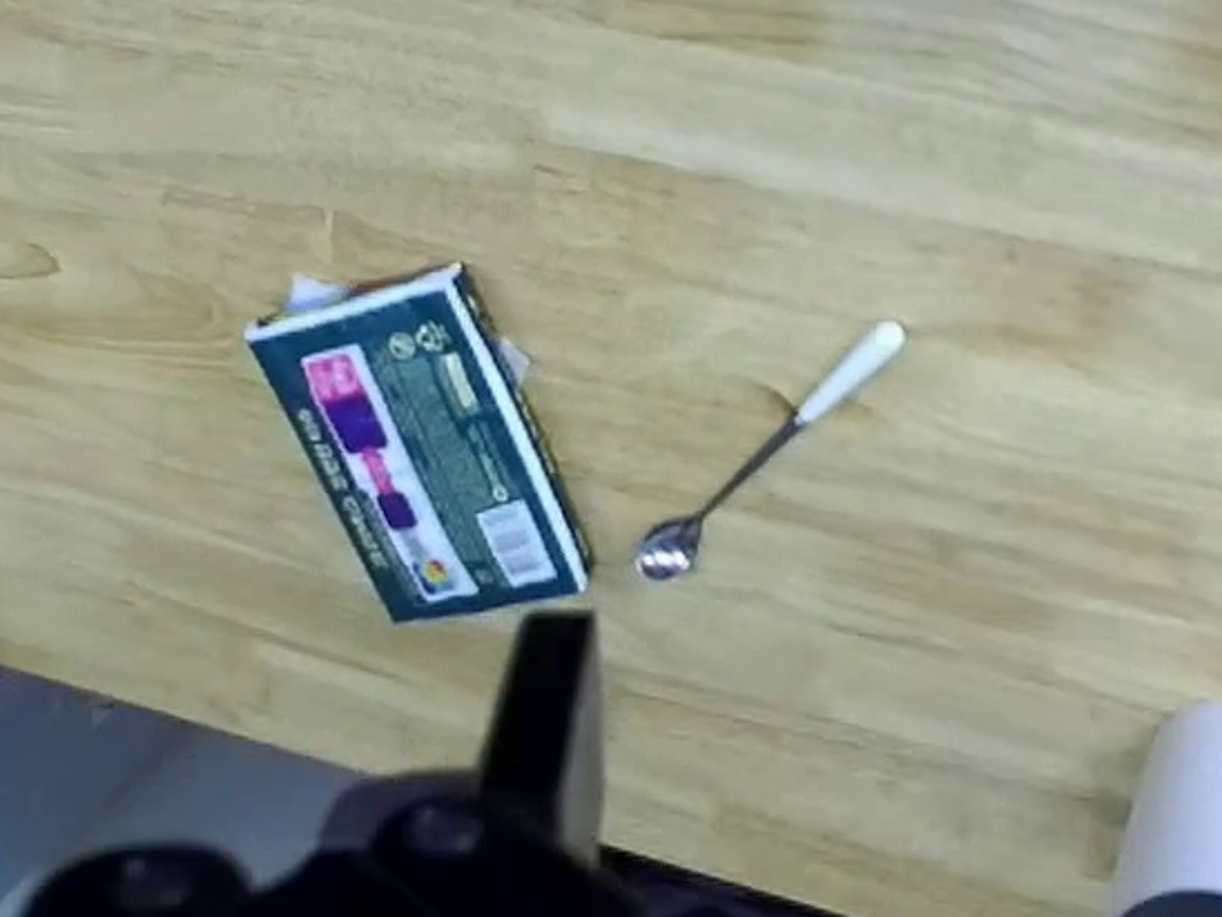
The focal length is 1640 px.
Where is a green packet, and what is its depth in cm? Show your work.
Pixel: (382, 367)
Endpoints: (348, 290), (500, 606)
Size in pixels = sqrt((500 - 348)^2 + (606 - 290)^2) = 351 px
Actual size: about 16.1 cm
Distance from the camera = focal length * actual size / size in pixels = 1640 * 16.1 / 351 = 75.2 cm
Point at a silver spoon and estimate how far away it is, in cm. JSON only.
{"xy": [670, 545], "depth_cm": 74.2}
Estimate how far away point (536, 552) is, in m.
0.745
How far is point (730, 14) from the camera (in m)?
0.625
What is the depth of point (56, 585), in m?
0.894
